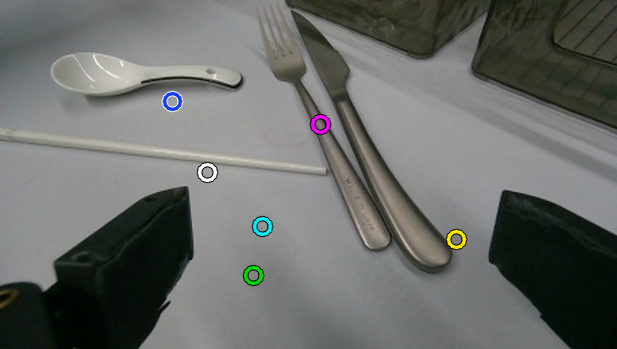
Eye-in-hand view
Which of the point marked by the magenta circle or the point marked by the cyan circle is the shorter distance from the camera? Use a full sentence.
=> The nearer one is the point marked by the cyan circle.
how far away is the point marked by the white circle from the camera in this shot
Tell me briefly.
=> I'd estimate 17.6 centimetres.
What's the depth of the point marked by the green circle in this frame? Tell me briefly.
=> It's about 13.7 centimetres away.
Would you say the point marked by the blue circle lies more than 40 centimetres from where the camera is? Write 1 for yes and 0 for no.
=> 0
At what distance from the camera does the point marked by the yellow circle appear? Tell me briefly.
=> That's 13.4 centimetres.
